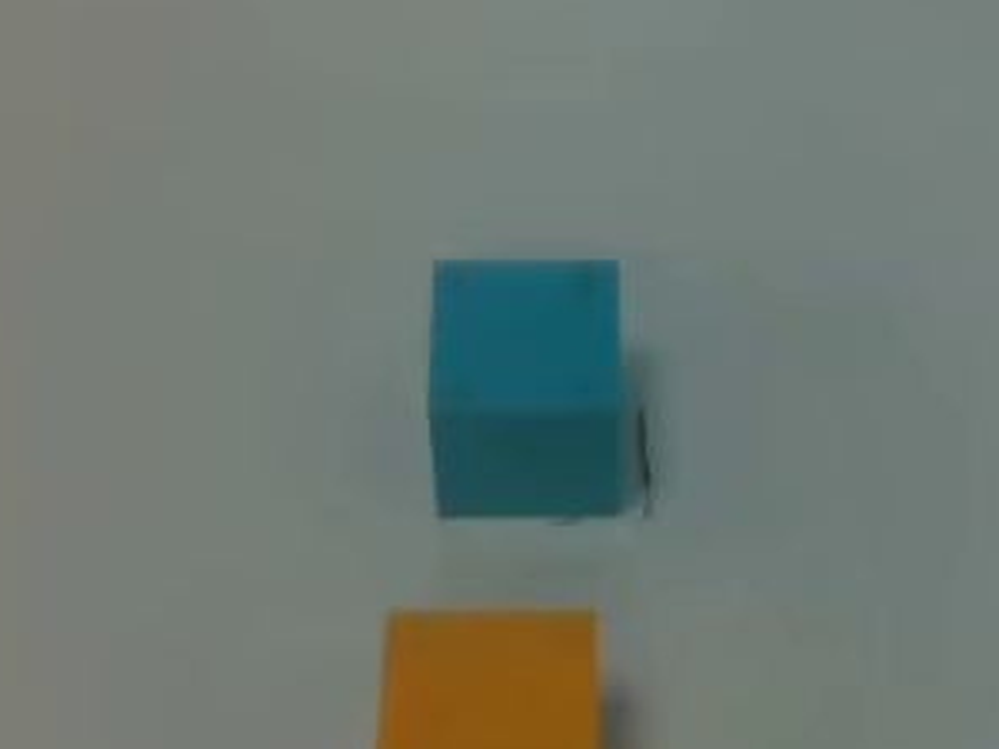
(1) Direction in the image for moving the blue cube at pixel (x=527, y=387) to the orange cube at pixel (x=491, y=694)? Choose up or down.
[a] up [b] down
Solution: b
(2) Is the blue cube at pixel (x=527, y=387) too big across to fit between gripper fingers set to 6.8 cm?
[a] Yes [b] No
Solution: b
